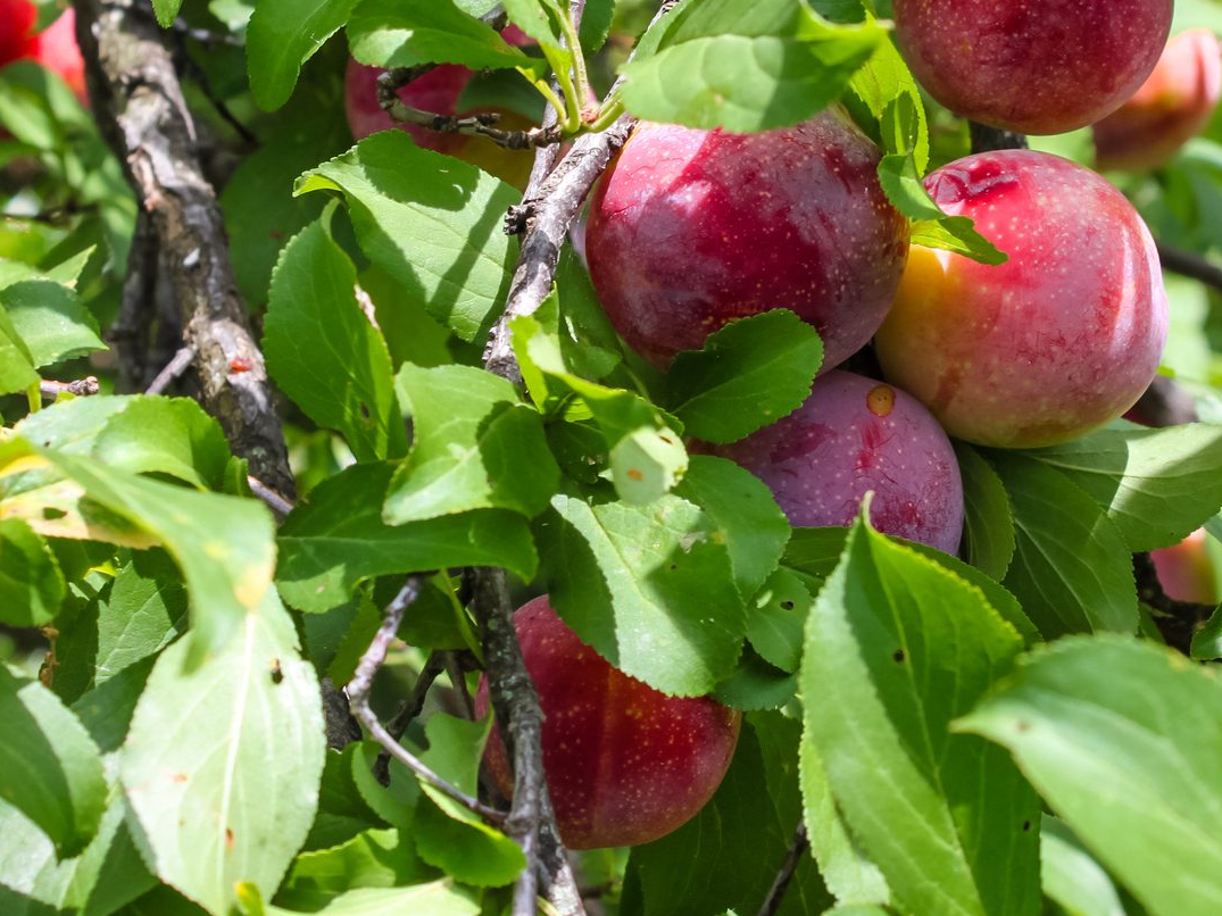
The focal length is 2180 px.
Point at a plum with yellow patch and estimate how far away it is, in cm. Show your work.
Location: (1029, 305)
Endpoints: (980, 442), (1079, 166)
Apparent size = √((1079 - 980)² + (442 - 166)²) = 293 px
True size ≈ 5.0 cm
Depth = focal length · true size / apparent size = 2180 · 5.0 / 293 = 37.2 cm
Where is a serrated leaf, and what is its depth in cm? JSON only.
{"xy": [915, 756], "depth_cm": 28.0}
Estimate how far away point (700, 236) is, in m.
0.34
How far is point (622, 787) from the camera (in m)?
0.35
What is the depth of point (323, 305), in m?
0.32
